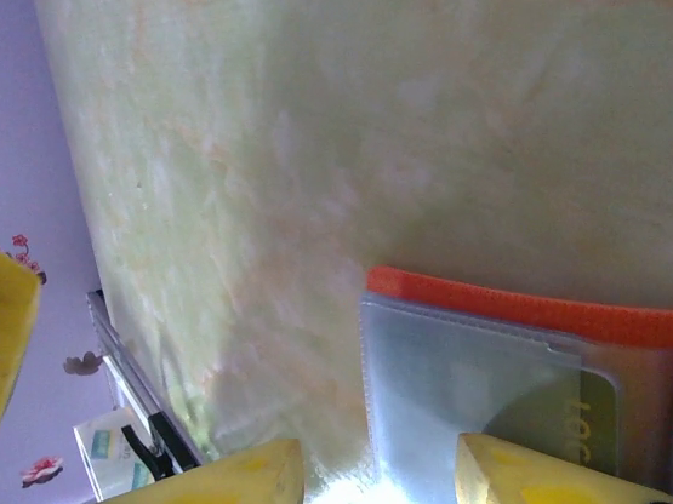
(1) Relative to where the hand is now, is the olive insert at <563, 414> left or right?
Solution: right
